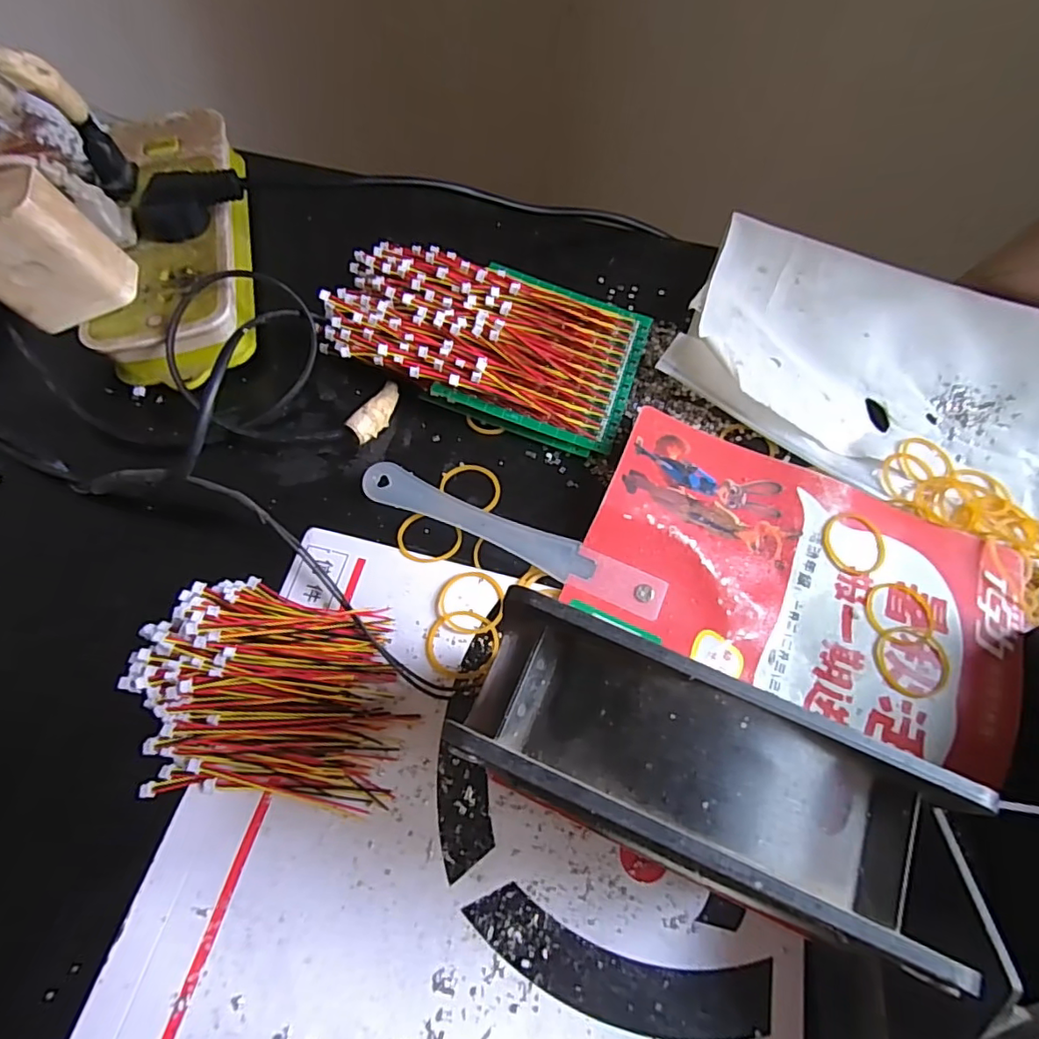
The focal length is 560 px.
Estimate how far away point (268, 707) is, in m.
0.222
